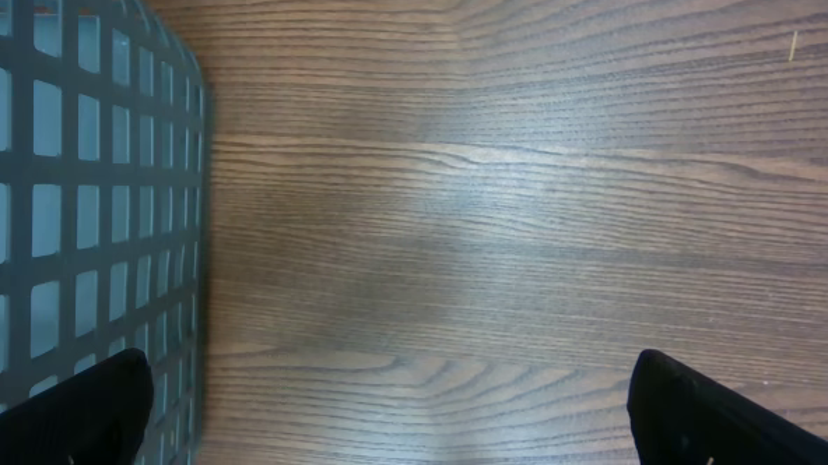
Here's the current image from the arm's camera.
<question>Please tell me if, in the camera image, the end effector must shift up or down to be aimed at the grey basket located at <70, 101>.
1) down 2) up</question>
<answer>2)</answer>
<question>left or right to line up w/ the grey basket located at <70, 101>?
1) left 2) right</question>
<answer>1)</answer>
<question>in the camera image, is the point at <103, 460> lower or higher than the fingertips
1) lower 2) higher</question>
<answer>1)</answer>
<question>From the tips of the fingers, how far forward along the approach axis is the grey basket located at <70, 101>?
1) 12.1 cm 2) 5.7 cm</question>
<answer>1)</answer>
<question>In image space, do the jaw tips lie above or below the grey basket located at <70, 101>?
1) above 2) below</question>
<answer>2)</answer>
